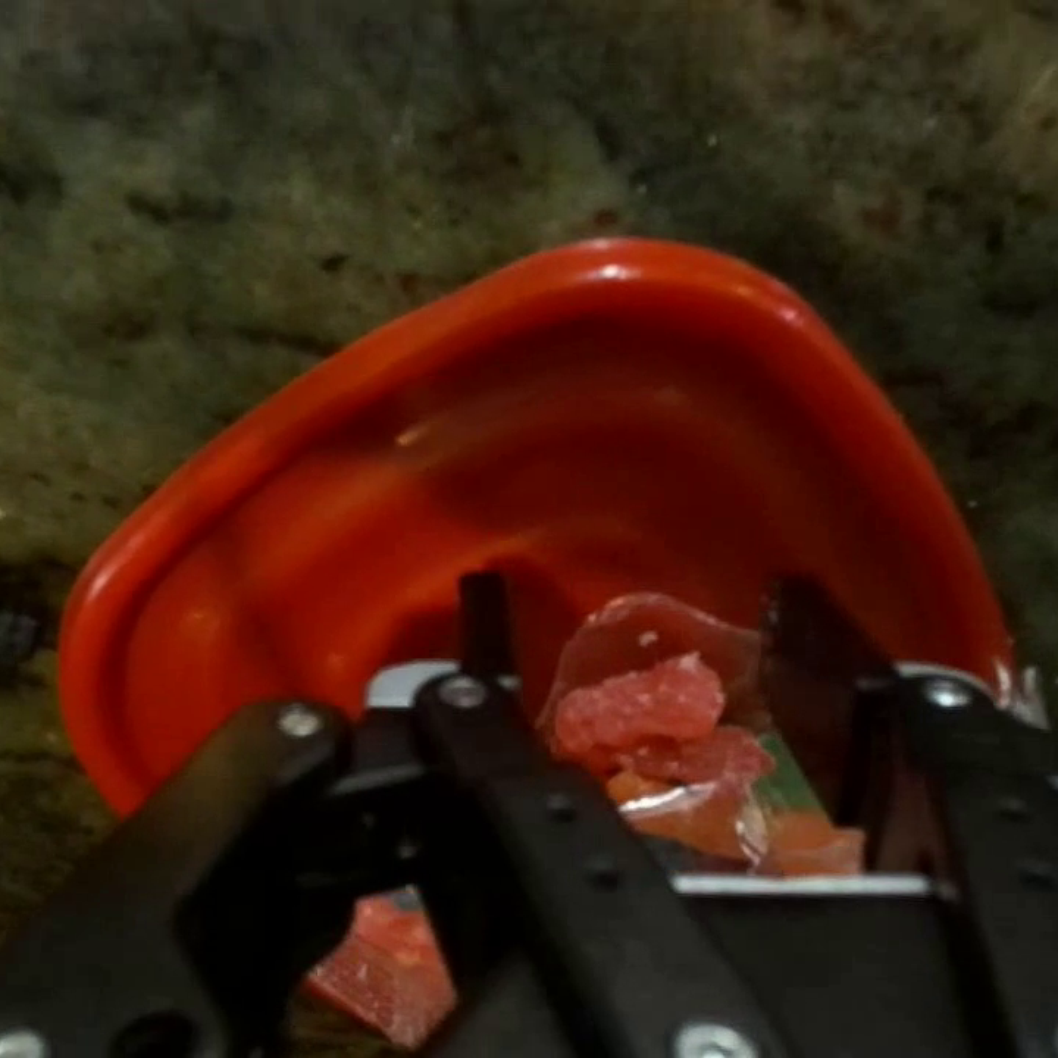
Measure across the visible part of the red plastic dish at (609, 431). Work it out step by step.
Physical span: about 13.5 cm
Edges: (86, 568), (914, 442)
Apparent span = sqrt((914 - 86)^2 + (568 - 442)^2) = 838 px
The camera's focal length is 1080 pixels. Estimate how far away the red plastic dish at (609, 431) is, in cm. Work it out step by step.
Depth = focal length * physical span / apparent span = 1080 * 13.5 / 838 = 17.4 cm
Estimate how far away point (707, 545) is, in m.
0.184
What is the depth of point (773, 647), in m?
0.165
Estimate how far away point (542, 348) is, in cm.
16.3
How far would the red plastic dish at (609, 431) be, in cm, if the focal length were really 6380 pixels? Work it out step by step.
Depth = focal length * physical span / apparent span = 6380 * 13.5 / 838 = 102.8 cm
